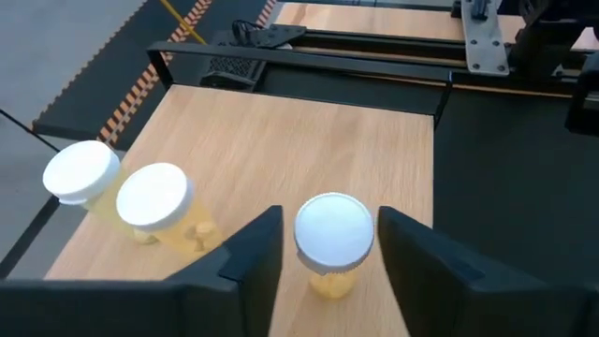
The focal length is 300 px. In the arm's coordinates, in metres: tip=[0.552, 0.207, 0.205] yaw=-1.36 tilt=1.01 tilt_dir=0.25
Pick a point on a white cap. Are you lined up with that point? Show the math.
White cap: at (333, 219)
Spot straight below the gripper: (329, 224)
Gap right in the image ≈ 0.001 m
Gap up in the image ≈ -0.001 m
Image right, in the arm's axes = (cos(yaw), sin(yaw)) = (cos(-1.36), sin(-1.36)) = (0.209, -0.978)
Image up, in the arm's axes = (-sin(yaw), cos(yaw)) = (0.978, 0.209)
Move = gap right × image right + gap up × image up = 0.001 × (0.209, -0.978) + (-0.001) × (0.978, 0.209) = (-0.001, -0.001) m
Goal = tip + move = (0.552, 0.207) + (-0.001, -0.001) = (0.551, 0.206) m
Length of the move = √((-0.001)² + (-0.001)²) = 0.001 m
Lined up (within 0.02 m)? 0.001 < 0.02, so yes
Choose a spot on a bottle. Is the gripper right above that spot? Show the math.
Bottle: at (159, 207)
Spot straight below the gripper: (329, 224)
Gap right in the image ≈ -0.060 m
Gap up in the image ≈ 0.005 m
Image right, in the arm's axes = (cos(yaw), sin(yaw)) = (cos(-1.36), sin(-1.36)) = (0.209, -0.978)
Image up, in the arm's axes = (-sin(yaw), cos(yaw)) = (0.978, 0.209)
Move = gap right × image right + gap up × image up = -0.060 × (0.209, -0.978) + 0.005 × (0.978, 0.209) = (-0.008, 0.060) m
Goal = tip + move = (0.552, 0.207) + (-0.008, 0.060) = (0.544, 0.267) m
Length of the move = √((-0.008)² + 0.060²) = 0.061 m
Lined up (within 0.02 m)? 0.061 ≥ 0.02, so no
